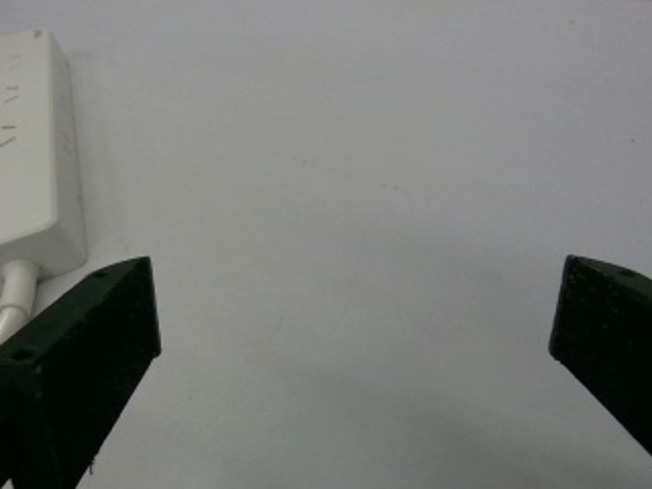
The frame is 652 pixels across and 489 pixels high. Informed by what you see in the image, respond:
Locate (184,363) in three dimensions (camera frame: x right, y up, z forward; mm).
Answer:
(-46, -39, 143)

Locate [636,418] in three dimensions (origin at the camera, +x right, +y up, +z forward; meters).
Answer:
(0.053, -0.030, 0.076)

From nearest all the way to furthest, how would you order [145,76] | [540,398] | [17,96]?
[540,398] → [17,96] → [145,76]

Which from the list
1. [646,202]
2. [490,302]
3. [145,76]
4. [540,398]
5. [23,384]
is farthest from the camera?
[145,76]

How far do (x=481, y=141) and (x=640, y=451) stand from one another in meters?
0.139

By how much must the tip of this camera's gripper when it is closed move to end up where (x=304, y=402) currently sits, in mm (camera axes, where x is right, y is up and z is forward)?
(-12, -41, 20)

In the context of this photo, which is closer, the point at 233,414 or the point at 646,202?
the point at 233,414

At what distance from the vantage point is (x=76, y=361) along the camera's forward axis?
0.065 metres

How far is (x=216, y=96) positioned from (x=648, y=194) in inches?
8.67

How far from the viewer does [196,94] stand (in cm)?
26.2

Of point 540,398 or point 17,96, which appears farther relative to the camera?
point 17,96

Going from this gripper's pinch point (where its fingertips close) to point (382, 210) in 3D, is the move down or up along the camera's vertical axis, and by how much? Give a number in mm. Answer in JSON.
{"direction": "up", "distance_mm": 20}

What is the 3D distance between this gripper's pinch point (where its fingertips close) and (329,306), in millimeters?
45

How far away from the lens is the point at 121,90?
273 mm

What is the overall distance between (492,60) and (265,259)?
19.2 centimetres

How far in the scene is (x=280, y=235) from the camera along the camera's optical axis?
179 mm

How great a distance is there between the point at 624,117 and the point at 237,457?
22.8cm

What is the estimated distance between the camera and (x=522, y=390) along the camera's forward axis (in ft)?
0.429

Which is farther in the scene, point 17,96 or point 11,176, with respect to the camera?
point 17,96

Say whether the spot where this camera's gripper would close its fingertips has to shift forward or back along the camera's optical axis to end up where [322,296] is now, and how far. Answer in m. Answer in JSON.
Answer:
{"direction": "forward", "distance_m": 0.045}

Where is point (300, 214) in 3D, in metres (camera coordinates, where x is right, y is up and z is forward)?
(-0.011, 0.012, 0.186)

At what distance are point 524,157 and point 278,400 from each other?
15.1cm

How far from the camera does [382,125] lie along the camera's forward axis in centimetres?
22.6

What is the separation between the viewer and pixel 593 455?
0.118 m

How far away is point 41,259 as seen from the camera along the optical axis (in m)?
0.166

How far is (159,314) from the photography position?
15.7 cm

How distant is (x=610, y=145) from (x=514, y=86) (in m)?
0.063
